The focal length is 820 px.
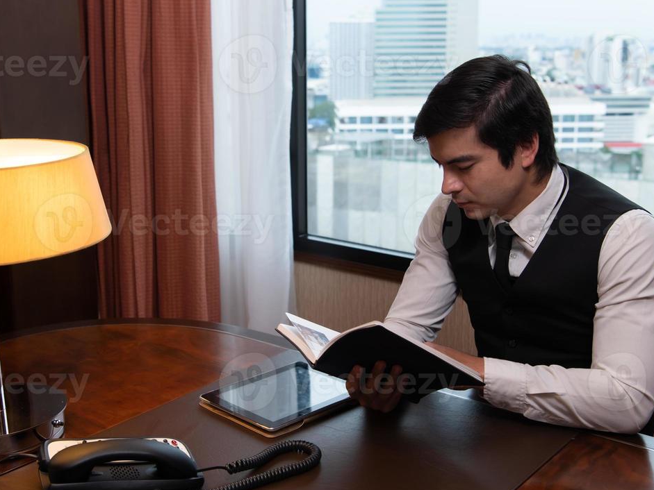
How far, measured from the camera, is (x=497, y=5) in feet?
8.35

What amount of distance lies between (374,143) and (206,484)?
5.98ft

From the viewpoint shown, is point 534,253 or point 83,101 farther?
point 83,101

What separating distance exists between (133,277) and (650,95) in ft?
5.95

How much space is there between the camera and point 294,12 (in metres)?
2.97

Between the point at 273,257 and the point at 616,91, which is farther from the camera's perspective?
the point at 273,257

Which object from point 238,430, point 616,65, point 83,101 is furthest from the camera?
point 83,101

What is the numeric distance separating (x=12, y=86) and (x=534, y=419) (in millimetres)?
1931

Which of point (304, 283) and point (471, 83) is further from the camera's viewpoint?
point (304, 283)

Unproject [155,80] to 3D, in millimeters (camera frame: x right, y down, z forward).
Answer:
(-596, -571, 2841)

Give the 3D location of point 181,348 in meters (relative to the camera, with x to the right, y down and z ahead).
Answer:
(-0.32, 0.23, 1.80)

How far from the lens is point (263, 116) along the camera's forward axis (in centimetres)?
278

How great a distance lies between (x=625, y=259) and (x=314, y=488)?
77 cm

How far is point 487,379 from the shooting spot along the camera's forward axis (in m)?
1.46

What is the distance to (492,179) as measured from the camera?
1654 millimetres

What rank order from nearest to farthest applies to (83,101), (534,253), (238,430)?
(238,430) < (534,253) < (83,101)

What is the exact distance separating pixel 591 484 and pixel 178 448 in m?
0.61

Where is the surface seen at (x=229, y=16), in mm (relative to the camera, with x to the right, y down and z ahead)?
(-332, -781, 2798)

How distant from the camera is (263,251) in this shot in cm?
290

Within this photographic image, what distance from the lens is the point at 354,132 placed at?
2.91 m

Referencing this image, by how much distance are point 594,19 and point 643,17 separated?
0.44 ft

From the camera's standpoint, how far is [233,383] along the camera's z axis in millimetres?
1585

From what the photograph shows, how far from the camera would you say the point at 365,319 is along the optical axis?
9.53ft
